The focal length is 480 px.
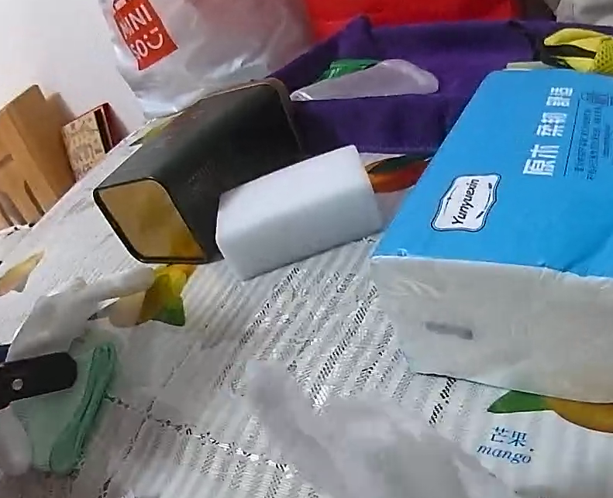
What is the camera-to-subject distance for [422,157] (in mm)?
285

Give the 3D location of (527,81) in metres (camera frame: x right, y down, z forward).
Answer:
(0.096, -0.084, 0.198)

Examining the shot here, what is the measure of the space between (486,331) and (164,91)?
571 mm

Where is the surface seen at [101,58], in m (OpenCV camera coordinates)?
(-0.425, -0.395, 0.843)

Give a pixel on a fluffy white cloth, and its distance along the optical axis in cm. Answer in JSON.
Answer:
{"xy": [390, 459], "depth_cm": 8.6}

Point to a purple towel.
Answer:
(421,56)

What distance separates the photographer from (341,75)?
44.3cm

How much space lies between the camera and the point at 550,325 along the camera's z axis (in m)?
0.12

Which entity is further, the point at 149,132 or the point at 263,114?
the point at 149,132

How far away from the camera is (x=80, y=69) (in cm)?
88.3

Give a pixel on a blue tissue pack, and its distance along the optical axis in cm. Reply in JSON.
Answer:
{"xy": [545, 211], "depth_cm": 12.0}

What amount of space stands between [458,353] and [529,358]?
2.3 cm

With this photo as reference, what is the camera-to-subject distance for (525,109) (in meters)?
0.17

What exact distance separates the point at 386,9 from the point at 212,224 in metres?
0.34

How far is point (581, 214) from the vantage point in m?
0.12

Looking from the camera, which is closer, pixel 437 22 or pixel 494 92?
pixel 494 92

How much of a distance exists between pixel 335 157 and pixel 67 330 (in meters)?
0.17

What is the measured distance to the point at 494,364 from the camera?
138 millimetres

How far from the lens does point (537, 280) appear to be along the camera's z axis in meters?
0.11

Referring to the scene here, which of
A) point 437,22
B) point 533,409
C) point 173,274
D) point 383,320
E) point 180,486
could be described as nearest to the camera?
point 533,409
